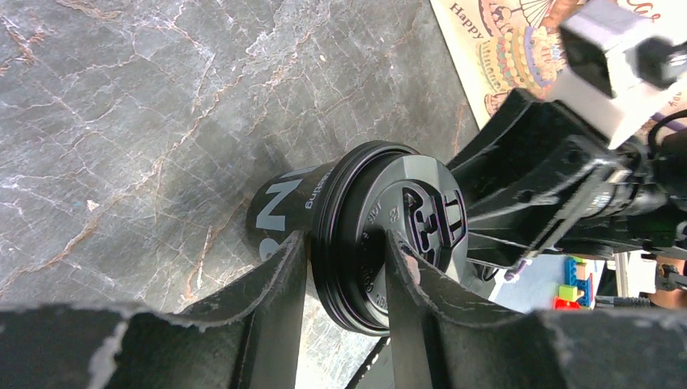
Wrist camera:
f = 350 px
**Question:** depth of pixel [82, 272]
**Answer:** 15.5 centimeters.

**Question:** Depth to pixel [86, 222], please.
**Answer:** 15.6 centimeters.

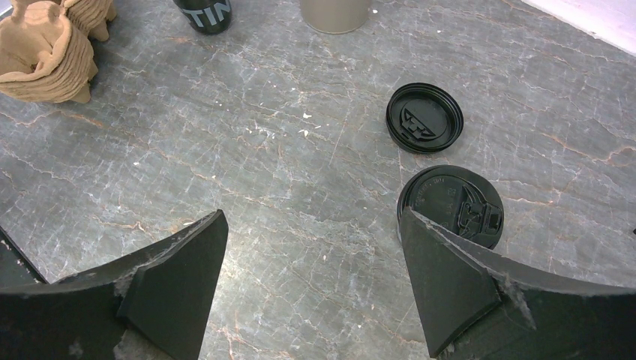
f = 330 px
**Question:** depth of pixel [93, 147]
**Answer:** 42.5 centimeters.

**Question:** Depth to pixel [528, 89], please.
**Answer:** 42.8 centimeters.

